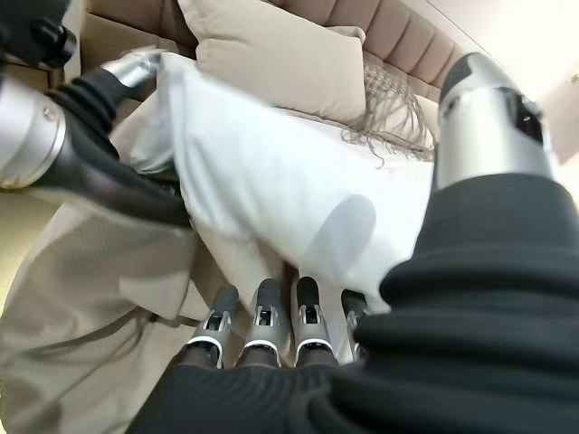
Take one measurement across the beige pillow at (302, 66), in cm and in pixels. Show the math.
Actual size: about 52.9 cm
Edge pixels: (208, 30), (362, 89)
Size in pixels = sqrt((362 - 208)^2 + (89 - 30)^2) = 165 px
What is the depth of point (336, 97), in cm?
92.5
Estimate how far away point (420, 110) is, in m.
1.13
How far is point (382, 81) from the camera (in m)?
1.07
